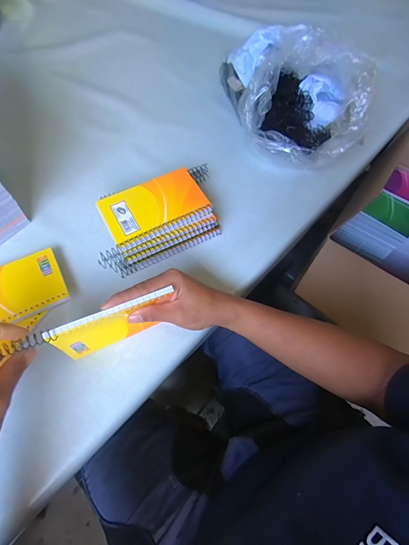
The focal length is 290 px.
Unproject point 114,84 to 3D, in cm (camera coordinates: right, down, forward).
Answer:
(-17.2, -35.9, 55.5)

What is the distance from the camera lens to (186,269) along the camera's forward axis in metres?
0.399

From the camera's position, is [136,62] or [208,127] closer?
[208,127]

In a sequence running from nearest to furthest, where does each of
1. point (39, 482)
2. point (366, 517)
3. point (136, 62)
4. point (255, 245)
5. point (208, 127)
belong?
1. point (366, 517)
2. point (39, 482)
3. point (255, 245)
4. point (208, 127)
5. point (136, 62)

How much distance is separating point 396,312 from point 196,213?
1.334 ft

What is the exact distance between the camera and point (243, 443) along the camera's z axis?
399 millimetres

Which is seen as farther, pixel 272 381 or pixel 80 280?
pixel 272 381

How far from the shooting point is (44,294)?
356 millimetres

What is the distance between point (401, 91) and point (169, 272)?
2.193ft

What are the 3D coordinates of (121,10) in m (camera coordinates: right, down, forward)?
(-0.195, -0.613, 0.681)

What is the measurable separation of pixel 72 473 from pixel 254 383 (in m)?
0.273

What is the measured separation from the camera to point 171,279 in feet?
1.014

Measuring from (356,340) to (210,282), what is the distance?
7.37 inches

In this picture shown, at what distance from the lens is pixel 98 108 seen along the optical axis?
1.704ft

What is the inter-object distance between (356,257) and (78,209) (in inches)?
19.41

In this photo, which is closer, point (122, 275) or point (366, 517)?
point (366, 517)

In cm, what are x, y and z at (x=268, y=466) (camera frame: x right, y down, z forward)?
(7.5, 23.0, 34.4)

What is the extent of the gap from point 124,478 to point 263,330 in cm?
30.6

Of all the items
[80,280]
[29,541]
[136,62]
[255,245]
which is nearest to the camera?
[80,280]

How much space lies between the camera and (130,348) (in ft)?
1.136

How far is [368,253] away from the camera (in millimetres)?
674

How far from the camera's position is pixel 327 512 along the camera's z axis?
223mm

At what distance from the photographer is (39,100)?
0.515m
